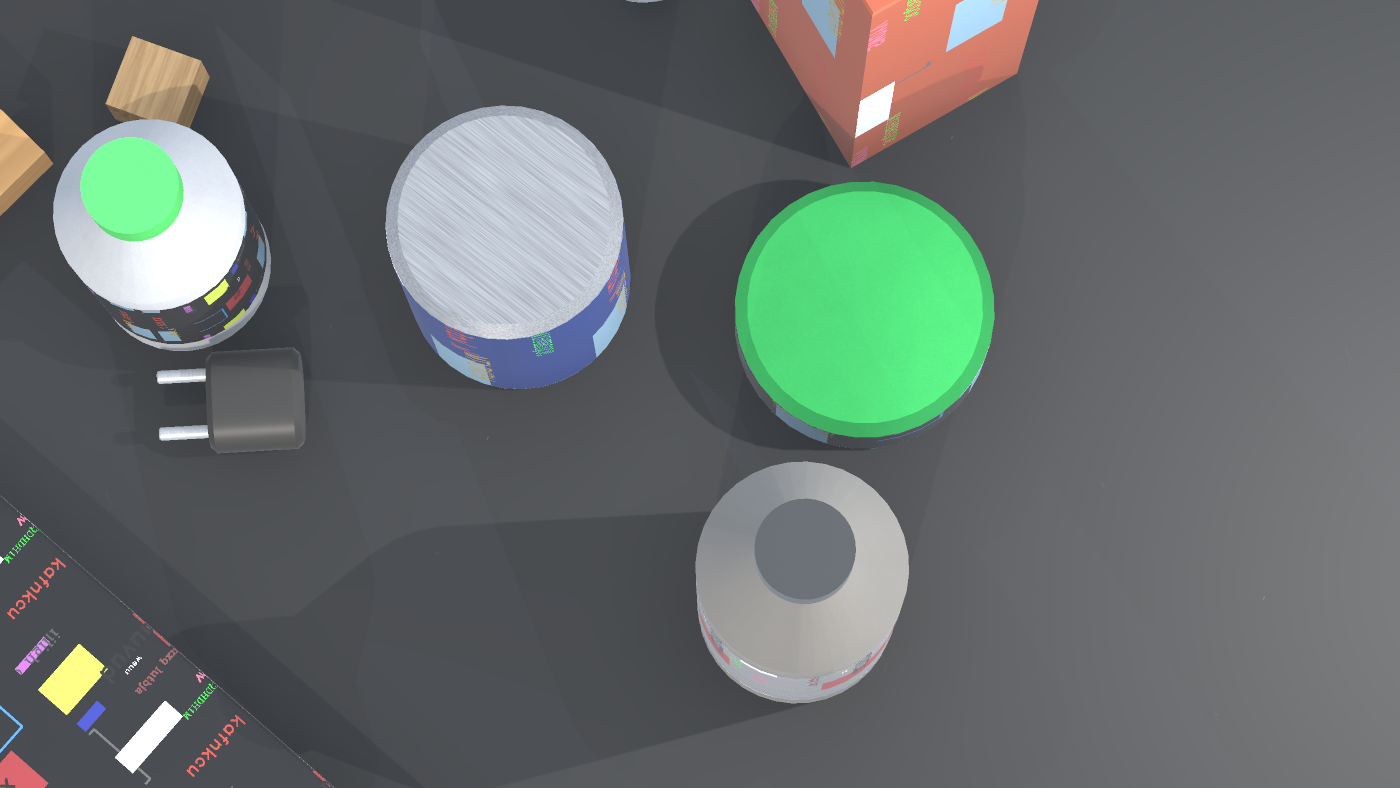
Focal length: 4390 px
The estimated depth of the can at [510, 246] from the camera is 1.36 m.
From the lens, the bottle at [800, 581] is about 1.29 m away.
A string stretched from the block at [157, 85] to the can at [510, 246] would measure 0.16 m.
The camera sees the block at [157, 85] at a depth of 1.46 m.
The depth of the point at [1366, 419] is 1.46 m.
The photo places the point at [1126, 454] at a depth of 1.46 m.
